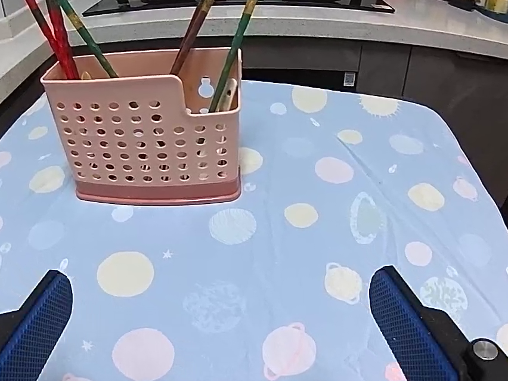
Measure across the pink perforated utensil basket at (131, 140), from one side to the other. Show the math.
Real size ≈ 15.8 cm
Edges: (139, 51), (145, 203)
Apparent size = sqrt((145 - 139)^2 + (203 - 51)^2) = 152 px
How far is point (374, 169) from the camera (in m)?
0.415
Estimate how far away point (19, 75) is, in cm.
61.1
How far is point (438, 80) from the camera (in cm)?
74.8
